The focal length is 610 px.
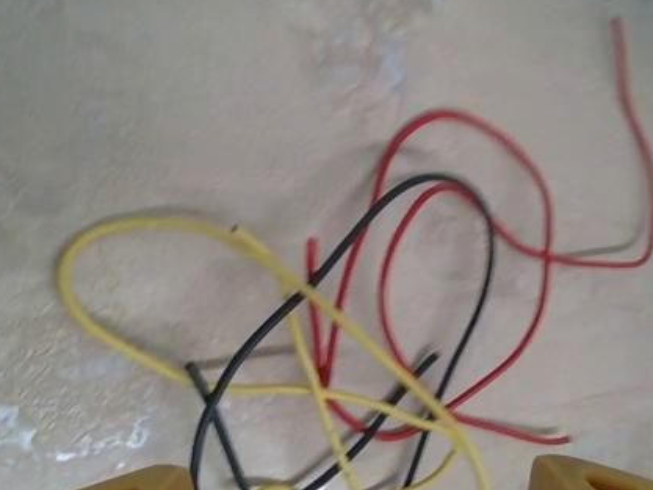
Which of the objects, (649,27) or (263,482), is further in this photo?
(649,27)

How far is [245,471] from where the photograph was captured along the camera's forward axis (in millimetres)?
207

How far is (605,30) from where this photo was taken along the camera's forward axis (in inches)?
12.81

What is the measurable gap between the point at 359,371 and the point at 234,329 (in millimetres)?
55

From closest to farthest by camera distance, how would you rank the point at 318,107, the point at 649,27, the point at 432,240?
the point at 318,107 < the point at 432,240 < the point at 649,27

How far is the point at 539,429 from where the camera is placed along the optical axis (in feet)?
0.948

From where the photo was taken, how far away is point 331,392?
198 mm

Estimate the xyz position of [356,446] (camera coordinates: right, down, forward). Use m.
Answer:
(0.011, 0.076, 0.227)

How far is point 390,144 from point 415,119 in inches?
0.70

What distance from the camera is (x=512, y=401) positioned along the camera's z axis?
27.9 centimetres

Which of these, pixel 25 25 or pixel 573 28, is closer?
pixel 25 25

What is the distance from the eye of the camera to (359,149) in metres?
0.236

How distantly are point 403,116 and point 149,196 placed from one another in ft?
0.357

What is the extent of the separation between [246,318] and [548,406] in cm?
16.9

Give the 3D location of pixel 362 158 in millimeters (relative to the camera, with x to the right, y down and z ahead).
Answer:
(14, -33, 237)

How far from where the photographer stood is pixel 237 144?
0.209 meters

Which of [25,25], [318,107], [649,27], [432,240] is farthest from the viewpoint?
[649,27]

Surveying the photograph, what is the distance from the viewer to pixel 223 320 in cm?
20.5

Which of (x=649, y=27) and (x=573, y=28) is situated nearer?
(x=573, y=28)

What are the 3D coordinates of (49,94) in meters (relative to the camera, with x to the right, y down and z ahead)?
(-0.079, -0.043, 0.179)

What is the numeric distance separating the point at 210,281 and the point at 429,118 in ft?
0.382

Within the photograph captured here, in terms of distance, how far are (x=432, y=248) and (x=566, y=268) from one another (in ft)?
0.296

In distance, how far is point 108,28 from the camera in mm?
188
